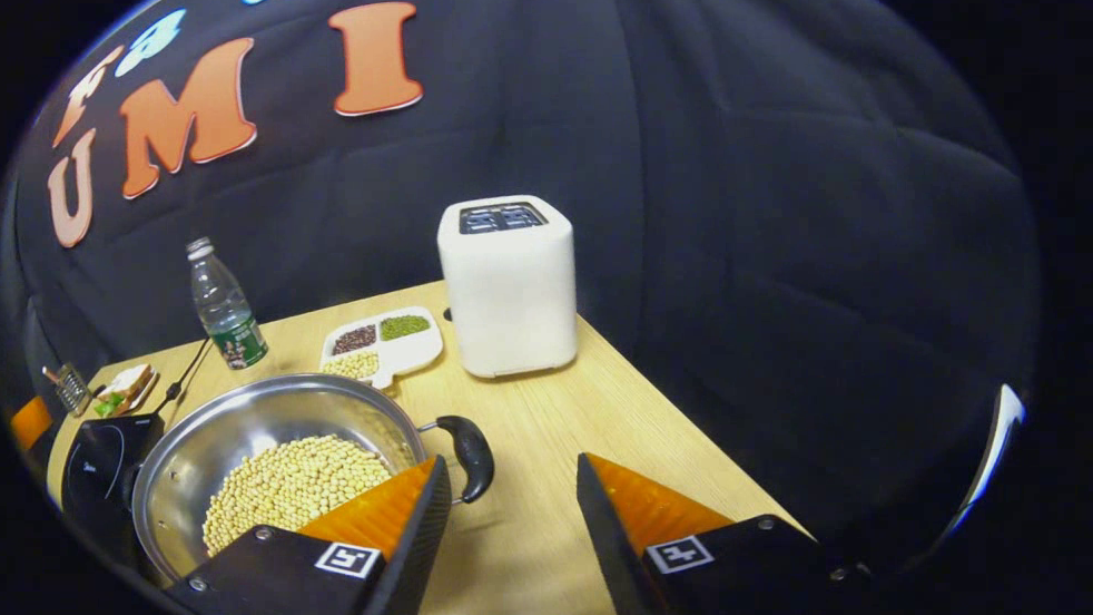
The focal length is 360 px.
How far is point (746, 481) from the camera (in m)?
0.19
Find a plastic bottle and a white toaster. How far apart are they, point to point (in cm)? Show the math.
Plastic bottle: pixel (225, 315), depth: about 29.1 cm
White toaster: pixel (502, 234), depth: about 29.1 cm
Gap in the image plane: about 30.5 cm
Depth gap = 29.1 - 29.1 = 0.0 cm
Distance = sqrt(gap in the image plane^2 + depth gap^2) = sqrt(30.5^2 + 0.0^2) = 30.5 cm
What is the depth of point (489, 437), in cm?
28.2
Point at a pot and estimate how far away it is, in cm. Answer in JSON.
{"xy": [279, 410], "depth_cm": 26.5}
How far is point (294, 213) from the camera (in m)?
0.56
